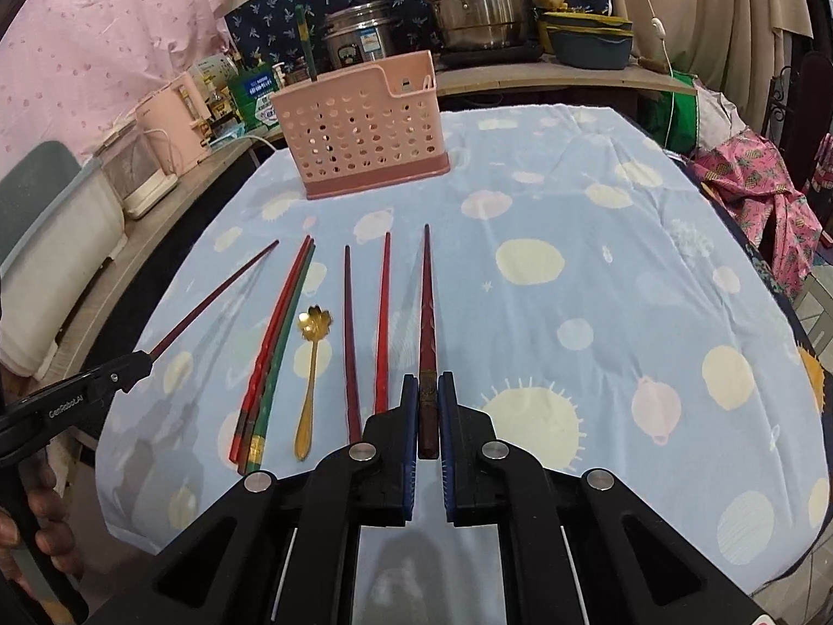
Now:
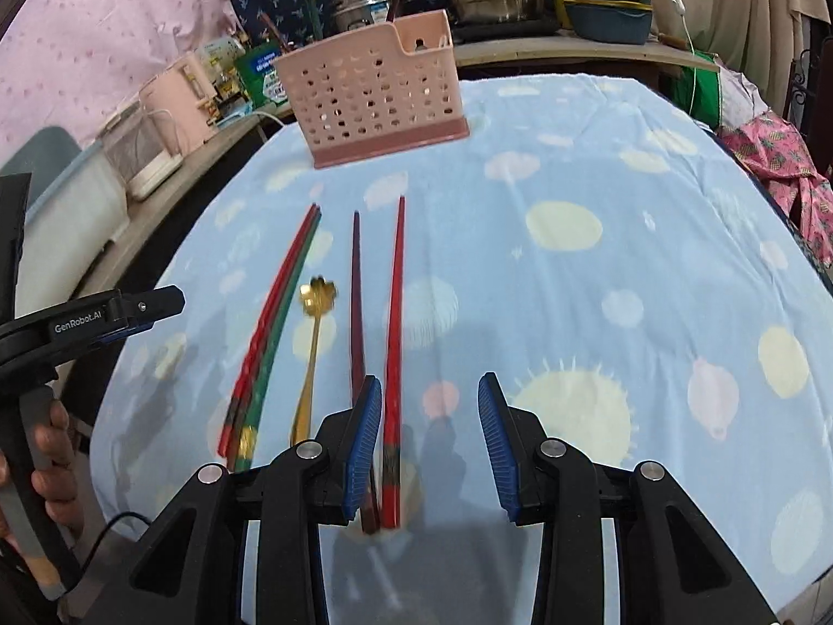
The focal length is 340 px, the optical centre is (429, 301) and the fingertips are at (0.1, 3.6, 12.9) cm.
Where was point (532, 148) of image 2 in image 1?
[506, 186]
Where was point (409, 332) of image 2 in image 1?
[394, 354]
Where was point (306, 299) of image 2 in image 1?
[305, 325]
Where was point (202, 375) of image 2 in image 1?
[208, 390]
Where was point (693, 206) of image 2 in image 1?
[651, 238]
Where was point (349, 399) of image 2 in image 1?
[345, 411]
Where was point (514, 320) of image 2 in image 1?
[482, 345]
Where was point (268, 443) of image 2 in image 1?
[273, 450]
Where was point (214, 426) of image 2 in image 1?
[224, 435]
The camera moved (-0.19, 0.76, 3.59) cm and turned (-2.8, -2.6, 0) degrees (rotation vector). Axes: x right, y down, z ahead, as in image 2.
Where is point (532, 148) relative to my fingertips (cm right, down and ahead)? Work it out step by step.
In image 1: (506, 186)
Lens distortion: too large to triangulate
Depth by eye ≈ 28.2 cm
Right of the camera ≈ 9.5 cm
Down from the camera ≈ -14.2 cm
From the fingertips = (right, down, depth) − fingertips = (9.5, -14.2, 28.2) − (0.1, 3.6, 12.9) = (9.4, -17.8, 15.3) cm
Would closing now pinch that exact spot? no
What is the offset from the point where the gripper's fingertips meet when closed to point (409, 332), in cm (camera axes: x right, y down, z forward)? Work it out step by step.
In image 1: (394, 354)
Lens distortion: small
Without the rotation = (394, 354) rotated by (2.8, 2.6, 0) degrees = (410, 337)
Parallax in y = 337 − 332 = 5 px, too small to triangulate
Depth by eye ≈ 19.0 cm
Right of the camera = (x − centre x) × depth ÷ focal length = (409 − 429) × 19.0 ÷ 340 = -1.1 cm
Down from the camera = (y − centre y) × depth ÷ focal length = (332 − 301) × 19.0 ÷ 340 = 1.7 cm
From the fingertips = (right, down, depth) − fingertips = (-1.1, 1.7, 19.0) − (0.1, 3.6, 12.9) = (-1.2, -1.9, 6.1) cm
Would closing now pinch that exact spot? no
